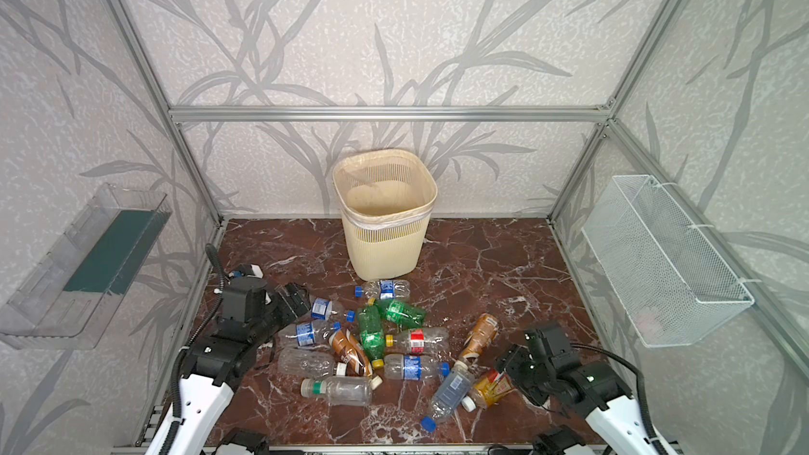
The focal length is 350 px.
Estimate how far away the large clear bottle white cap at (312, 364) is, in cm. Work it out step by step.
Edges: (277, 364), (346, 364)
Real span ≈ 16.6 cm
Span in pixels = 346 - 277 = 69 px
Depth = focal length * real span / span in pixels = 350 * 16.6 / 69 = 84.2 cm
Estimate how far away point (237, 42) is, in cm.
85.0
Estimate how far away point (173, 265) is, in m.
1.024
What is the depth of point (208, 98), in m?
0.953
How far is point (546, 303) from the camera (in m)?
1.022
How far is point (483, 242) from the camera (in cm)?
117.6
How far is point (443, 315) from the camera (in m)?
1.000
